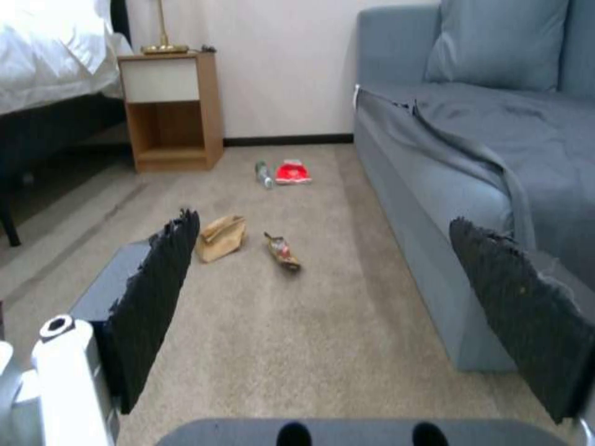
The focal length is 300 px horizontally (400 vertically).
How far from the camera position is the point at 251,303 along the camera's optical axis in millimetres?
766

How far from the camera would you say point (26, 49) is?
0.993 m

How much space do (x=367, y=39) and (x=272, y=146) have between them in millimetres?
721

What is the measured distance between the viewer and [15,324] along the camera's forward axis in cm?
71.8

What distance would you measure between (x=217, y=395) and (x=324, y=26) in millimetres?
1646

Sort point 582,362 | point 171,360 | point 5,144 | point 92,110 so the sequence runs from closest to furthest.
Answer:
point 582,362 < point 171,360 < point 5,144 < point 92,110

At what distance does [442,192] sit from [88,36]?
141.3 centimetres

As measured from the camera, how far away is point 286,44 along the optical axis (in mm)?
1774

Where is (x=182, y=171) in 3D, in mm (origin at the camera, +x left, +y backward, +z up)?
(617, -1596, 214)

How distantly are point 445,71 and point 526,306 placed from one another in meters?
1.603

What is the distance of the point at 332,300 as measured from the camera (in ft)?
2.522

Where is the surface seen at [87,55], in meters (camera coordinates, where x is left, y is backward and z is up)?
(0.869, -1.222, 0.524)

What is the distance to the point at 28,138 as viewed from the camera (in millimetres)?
1034

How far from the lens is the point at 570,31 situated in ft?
3.354

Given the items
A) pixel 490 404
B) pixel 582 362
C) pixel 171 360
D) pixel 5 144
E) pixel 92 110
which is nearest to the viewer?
pixel 582 362

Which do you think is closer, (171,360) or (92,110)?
(171,360)

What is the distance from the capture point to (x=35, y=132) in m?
1.064

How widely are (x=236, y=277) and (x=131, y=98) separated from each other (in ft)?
3.534

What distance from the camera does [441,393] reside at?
55.7cm

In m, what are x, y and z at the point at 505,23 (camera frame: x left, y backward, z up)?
(-0.801, -1.150, 0.585)

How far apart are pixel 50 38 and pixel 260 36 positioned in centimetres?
101.3

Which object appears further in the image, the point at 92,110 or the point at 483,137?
the point at 92,110

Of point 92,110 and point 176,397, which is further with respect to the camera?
point 92,110
